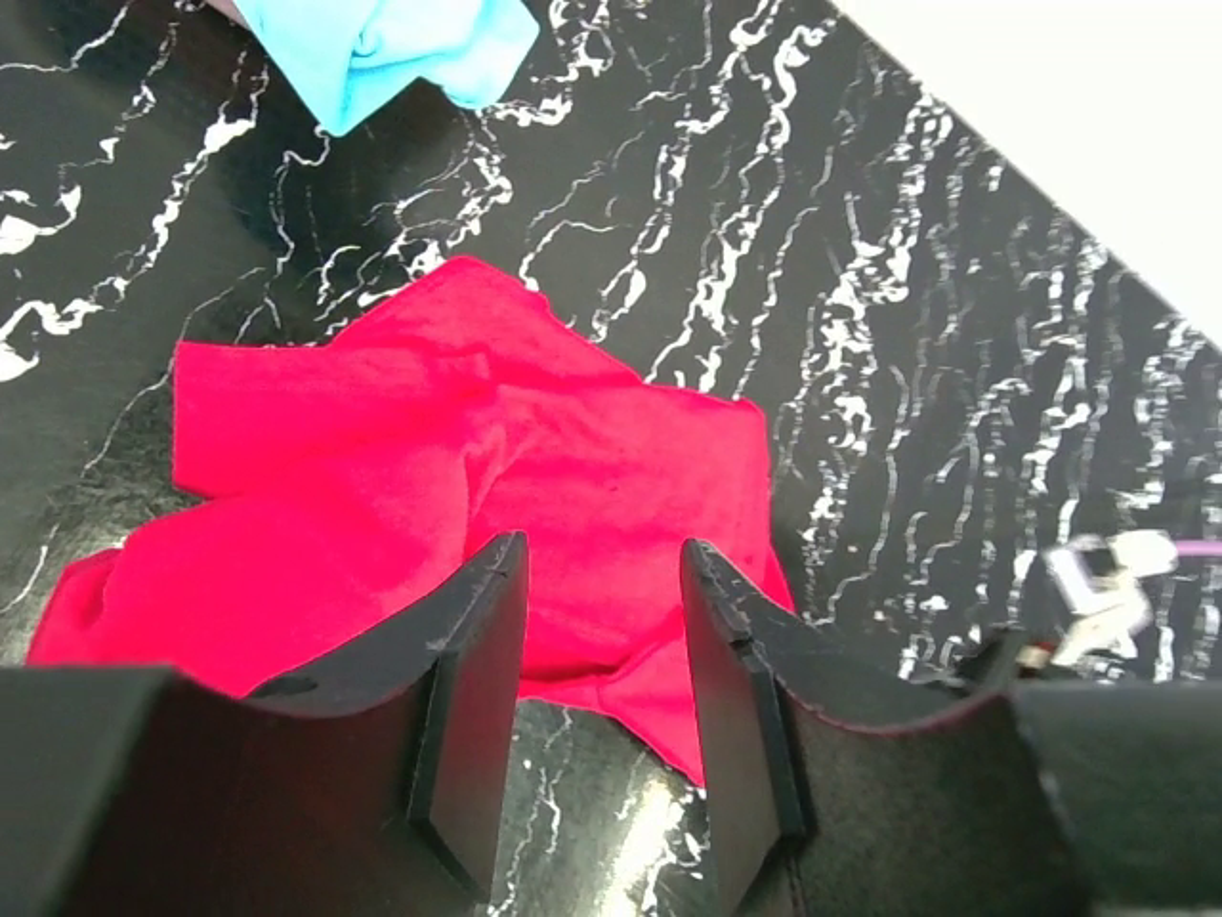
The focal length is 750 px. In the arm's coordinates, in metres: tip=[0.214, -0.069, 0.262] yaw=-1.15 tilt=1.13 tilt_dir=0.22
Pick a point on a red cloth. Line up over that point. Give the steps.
Red cloth: at (358, 463)
Going straight down, the gripper lands at: (403, 604)
Gap right in the picture ~ -0.031 m
Gap up in the picture ~ 0.060 m
Picture right, in the arm's axes = (cos(yaw), sin(yaw)) = (cos(-1.15), sin(-1.15)) = (0.408, -0.913)
Picture up, in the arm's axes = (-sin(yaw), cos(yaw)) = (0.913, 0.408)
Move = gap right * picture right + gap up * picture up = -0.031 * (0.408, -0.913) + 0.060 * (0.913, 0.408) = (0.042, 0.053) m
Goal = tip + move = (0.214, -0.069) + (0.042, 0.053) = (0.256, -0.016) m
Length of the move = sqrt(0.042**2 + 0.053**2) = 0.068 m
Lined up before moving (within 0.02 m)? 0.068 >= 0.02, so no
